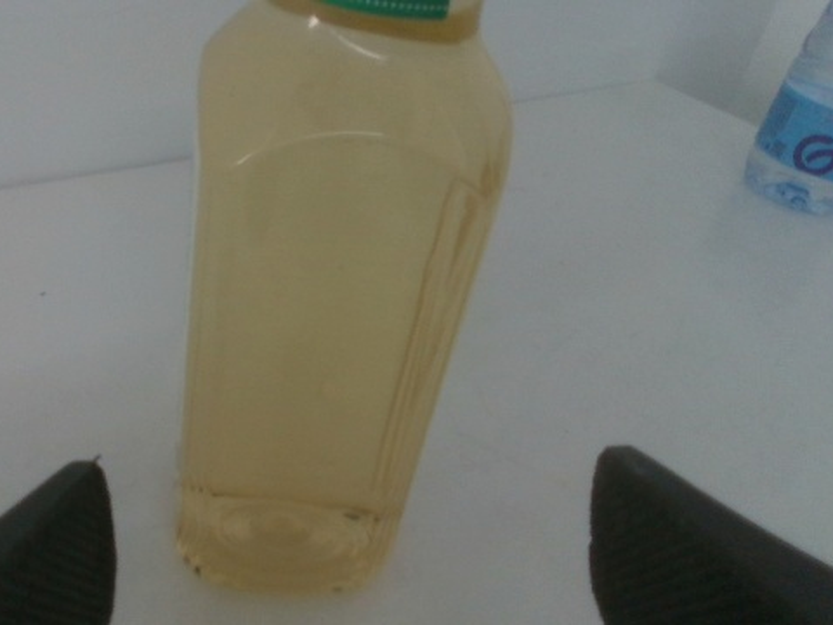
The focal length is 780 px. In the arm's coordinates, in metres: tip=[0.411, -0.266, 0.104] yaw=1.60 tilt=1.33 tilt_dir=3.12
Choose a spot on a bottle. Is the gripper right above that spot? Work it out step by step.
Bottle: at (813, 155)
Where the gripper would land: below the image
Error right in the image ≈ 0.280 m
Error up in the image ≈ 0.313 m
Image right, in the arm's axes = (cos(yaw), sin(yaw)) = (cos(1.60), sin(1.60)) = (-0.029, 1.000)
Image up, in the arm's axes = (-sin(yaw), cos(yaw)) = (-1.000, -0.029)
Move = error right × image right + error up × image up = 0.280 × (-0.029, 1.000) + 0.313 × (-1.000, -0.029) = (-0.321, 0.271) m
New position = tip + move = (0.411, -0.266) + (-0.321, 0.271) = (0.090, 0.005) m
Length of the move = √((-0.321)² + 0.271²) = 0.420 m
Lined up (within 0.02 m)? 0.420 ≥ 0.02, so no
